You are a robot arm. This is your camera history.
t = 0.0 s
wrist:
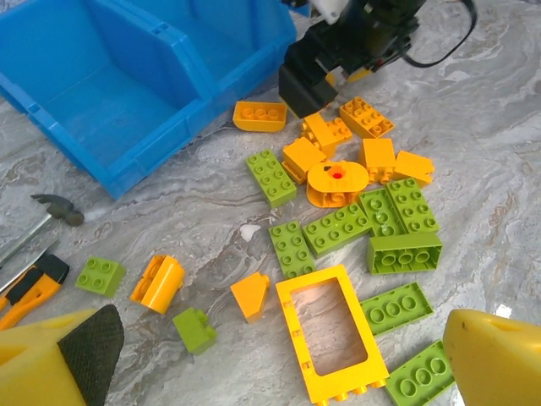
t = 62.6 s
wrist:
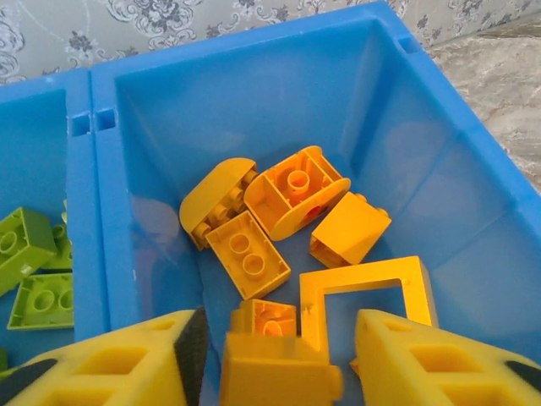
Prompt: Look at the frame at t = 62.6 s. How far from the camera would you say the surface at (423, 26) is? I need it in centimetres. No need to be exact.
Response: about 32cm

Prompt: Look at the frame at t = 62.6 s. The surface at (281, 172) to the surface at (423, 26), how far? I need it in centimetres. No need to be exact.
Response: about 24cm

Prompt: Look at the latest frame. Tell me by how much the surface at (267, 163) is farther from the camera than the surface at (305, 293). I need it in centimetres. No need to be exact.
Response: about 6cm

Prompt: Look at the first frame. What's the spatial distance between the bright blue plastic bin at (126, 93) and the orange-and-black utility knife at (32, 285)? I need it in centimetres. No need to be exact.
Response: about 27cm

